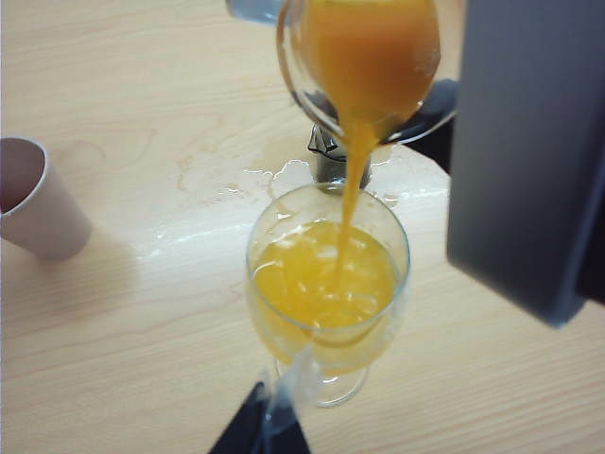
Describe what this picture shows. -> An orange liquid streams from a clear container into a stemmed glass on a wet, light wooden surface, with a pale cup off to the left.
Left/right offset of the paper cup at pixel x=37, y=203 with respect to the end effector? Reply in plain English. -> Relative to the jaws, the side-to-side position of the paper cup at pixel x=37, y=203 is 193 millimetres left.
Along the approach vector, what's the offset from the TCP to the paper cup at pixel x=37, y=203? Reply in plain English. -> The remaining forward travel before the fingers are even with the paper cup at pixel x=37, y=203 is 219 millimetres.
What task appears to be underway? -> Pouring a drink
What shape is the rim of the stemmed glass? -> The rim of the stemmed glass is round.
